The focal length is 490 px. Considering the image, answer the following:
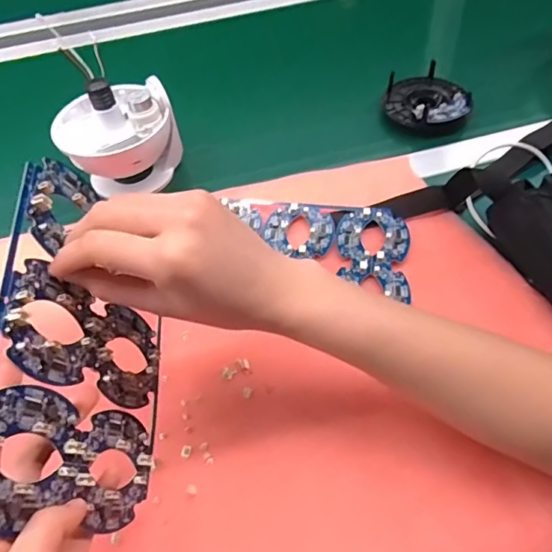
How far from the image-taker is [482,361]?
0.289 m

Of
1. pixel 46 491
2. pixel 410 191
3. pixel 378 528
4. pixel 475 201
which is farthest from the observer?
pixel 410 191

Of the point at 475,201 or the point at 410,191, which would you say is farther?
the point at 410,191

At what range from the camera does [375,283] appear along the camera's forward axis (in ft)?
1.399

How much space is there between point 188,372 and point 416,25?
930mm

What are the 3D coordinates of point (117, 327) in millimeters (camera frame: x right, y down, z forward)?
(-105, 34, 320)

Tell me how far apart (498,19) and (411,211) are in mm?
493

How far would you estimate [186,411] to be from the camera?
0.371 metres

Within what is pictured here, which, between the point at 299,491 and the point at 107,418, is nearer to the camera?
the point at 107,418

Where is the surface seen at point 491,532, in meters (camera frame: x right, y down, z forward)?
(0.136, 0.163, 0.308)

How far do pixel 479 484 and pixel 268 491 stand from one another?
0.141 m

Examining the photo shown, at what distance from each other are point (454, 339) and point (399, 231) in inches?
7.18

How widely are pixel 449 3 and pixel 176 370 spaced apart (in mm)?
877

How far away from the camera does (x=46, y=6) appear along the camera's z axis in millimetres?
1262

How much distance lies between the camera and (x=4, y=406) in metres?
0.227

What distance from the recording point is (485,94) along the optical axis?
888mm

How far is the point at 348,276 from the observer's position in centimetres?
43.0

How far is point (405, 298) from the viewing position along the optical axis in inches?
16.24

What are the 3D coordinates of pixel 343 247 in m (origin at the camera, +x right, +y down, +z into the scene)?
(0.063, -0.027, 0.452)

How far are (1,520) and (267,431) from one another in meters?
0.183

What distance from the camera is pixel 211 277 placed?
24.4 centimetres

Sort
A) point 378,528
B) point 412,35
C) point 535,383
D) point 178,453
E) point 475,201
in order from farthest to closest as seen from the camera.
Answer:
point 412,35 → point 475,201 → point 178,453 → point 378,528 → point 535,383

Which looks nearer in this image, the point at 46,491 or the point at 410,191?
the point at 46,491
